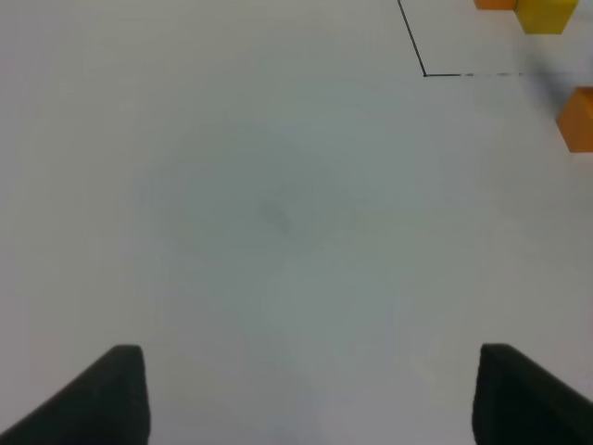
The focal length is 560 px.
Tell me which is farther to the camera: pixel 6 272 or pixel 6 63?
pixel 6 63

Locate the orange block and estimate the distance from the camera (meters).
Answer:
(576,117), 0.467 meters

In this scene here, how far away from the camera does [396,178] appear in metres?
0.441

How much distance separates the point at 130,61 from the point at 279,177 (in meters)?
0.178

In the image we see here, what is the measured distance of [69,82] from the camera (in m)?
0.469

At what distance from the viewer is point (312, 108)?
0.477m

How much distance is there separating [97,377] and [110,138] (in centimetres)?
36.5

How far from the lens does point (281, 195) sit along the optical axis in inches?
16.61

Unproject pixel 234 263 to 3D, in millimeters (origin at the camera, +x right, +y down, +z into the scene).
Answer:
(-46, 26, 384)

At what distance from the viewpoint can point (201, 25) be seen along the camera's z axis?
0.526m

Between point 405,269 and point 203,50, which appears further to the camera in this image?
point 203,50

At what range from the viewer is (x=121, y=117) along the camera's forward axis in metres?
0.452

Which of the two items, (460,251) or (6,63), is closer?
(460,251)

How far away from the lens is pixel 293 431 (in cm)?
32.4

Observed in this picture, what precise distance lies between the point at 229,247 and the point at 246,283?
31mm

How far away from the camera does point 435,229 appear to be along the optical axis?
0.416 metres

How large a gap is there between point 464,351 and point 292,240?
0.137 m

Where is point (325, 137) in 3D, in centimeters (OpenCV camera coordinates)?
(2.0, -7.2, 45.9)
